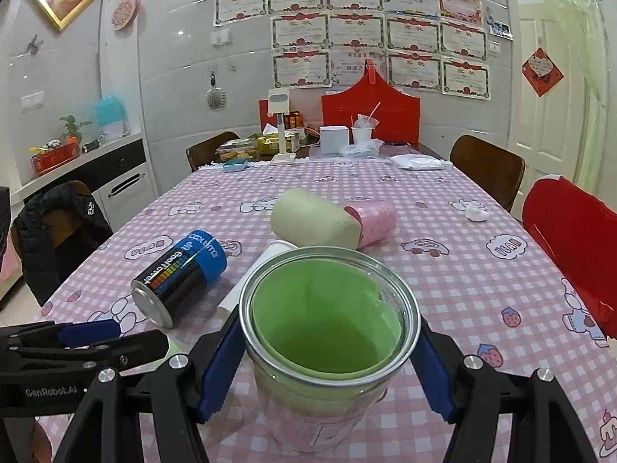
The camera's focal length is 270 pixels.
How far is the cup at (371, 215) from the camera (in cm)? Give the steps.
True span ≈ 5.5 cm
Edge pixels: (366, 201), (381, 238)
Span in pixels = √((381 − 366)² + (238 − 201)²) = 40 px
Depth = focal length × true span ÷ span in pixels = 270 × 5.5 ÷ 40 = 37.1 cm
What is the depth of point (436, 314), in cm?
25.8
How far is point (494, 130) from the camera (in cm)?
113.9
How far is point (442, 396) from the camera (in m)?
0.07
